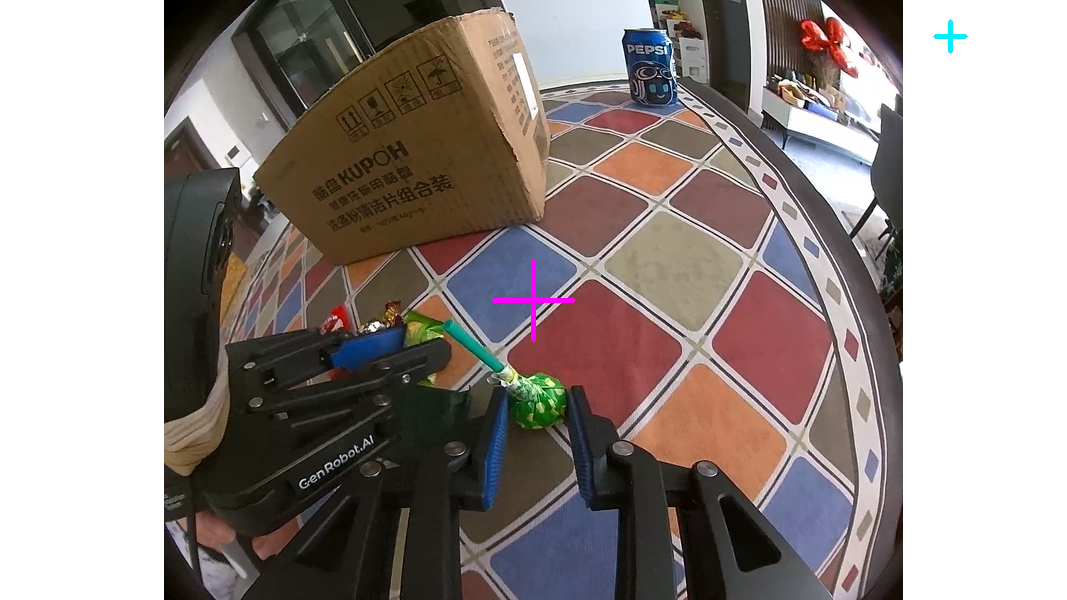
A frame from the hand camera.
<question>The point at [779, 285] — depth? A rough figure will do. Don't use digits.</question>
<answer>twelve centimetres</answer>
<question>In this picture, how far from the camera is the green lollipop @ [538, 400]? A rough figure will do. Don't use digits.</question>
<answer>eleven centimetres</answer>
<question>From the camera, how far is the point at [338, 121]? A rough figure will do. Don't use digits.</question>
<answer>eleven centimetres</answer>
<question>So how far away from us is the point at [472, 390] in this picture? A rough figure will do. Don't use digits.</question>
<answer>fourteen centimetres</answer>
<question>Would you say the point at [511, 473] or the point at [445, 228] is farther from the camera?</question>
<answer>the point at [445, 228]</answer>
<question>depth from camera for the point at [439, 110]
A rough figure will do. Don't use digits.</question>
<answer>eleven centimetres</answer>
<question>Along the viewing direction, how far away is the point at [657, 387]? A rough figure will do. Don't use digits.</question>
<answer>twelve centimetres</answer>
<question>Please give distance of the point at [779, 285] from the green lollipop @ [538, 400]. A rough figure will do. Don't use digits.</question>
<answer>fifteen centimetres</answer>
